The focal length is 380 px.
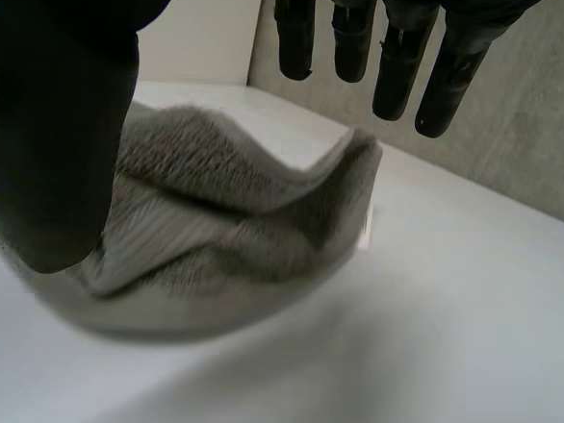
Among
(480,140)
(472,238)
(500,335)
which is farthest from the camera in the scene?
(480,140)

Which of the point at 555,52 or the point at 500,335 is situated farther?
the point at 555,52

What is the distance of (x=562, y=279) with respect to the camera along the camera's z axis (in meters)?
0.398

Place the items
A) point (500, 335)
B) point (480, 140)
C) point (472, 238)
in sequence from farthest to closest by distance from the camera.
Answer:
1. point (480, 140)
2. point (472, 238)
3. point (500, 335)

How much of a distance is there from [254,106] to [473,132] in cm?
40.0

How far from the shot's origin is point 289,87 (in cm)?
84.8

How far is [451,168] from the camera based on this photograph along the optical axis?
634 mm

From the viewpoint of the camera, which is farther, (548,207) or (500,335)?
(548,207)

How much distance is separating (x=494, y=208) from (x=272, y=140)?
33.8 cm

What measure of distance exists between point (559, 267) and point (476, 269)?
12.0 centimetres

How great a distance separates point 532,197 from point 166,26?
69.8cm

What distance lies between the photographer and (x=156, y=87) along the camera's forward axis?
71.9cm

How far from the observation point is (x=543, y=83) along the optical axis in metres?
0.529

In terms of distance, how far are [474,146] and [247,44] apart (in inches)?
21.48

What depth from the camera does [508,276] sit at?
1.249 ft

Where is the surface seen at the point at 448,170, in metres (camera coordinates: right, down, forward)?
(0.279, -0.069, 0.637)

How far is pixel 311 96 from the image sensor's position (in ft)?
2.656

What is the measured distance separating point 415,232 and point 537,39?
0.354m

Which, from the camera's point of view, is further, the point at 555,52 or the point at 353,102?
the point at 353,102

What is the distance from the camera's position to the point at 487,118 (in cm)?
58.6

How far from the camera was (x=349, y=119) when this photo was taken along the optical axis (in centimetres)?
75.5

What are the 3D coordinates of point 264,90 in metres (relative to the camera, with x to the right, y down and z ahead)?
(-0.042, -0.285, 0.896)

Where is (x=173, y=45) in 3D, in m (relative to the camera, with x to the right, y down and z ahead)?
(-0.214, -0.329, 0.745)
